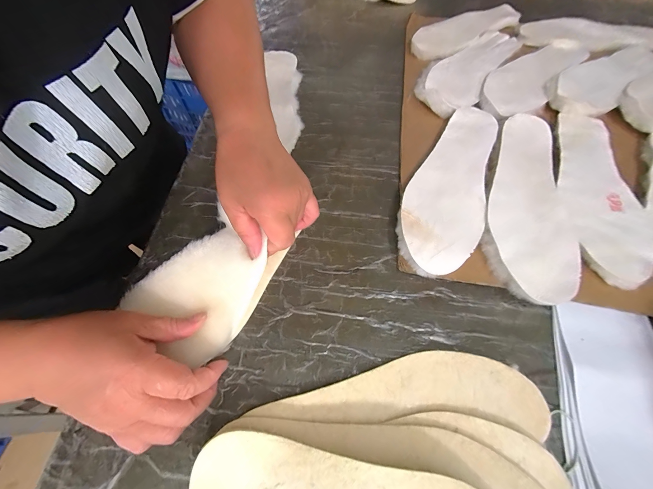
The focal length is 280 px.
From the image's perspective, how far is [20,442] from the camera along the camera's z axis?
87.6 centimetres

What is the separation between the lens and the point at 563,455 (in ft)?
0.773

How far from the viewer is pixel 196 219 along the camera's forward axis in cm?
34.3

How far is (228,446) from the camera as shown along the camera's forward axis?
0.206m

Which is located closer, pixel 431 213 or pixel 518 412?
pixel 518 412

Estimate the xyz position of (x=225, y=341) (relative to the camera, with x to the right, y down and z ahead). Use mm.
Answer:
(-92, 89, 256)

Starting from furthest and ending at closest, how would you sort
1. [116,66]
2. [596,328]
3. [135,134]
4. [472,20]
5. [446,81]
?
1. [472,20]
2. [446,81]
3. [596,328]
4. [135,134]
5. [116,66]

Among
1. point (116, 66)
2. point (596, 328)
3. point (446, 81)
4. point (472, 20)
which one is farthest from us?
point (472, 20)

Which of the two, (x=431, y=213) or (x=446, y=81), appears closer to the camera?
(x=431, y=213)

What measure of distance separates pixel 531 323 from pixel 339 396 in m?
0.213

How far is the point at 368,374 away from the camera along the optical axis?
0.843ft

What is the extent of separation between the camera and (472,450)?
22.1cm

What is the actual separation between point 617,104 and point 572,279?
346 mm

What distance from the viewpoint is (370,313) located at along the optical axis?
29.5 cm

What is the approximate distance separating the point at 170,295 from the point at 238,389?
107mm

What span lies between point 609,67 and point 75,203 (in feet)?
2.524

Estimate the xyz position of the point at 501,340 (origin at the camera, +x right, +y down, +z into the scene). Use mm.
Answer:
(176, 97, 283)

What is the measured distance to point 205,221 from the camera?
343 mm

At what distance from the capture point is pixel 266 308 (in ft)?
0.962

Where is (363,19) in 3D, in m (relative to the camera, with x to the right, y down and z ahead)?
(0.079, -0.477, 0.595)

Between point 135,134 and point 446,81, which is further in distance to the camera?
point 446,81

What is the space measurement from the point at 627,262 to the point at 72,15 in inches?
20.21

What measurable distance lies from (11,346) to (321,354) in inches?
8.94
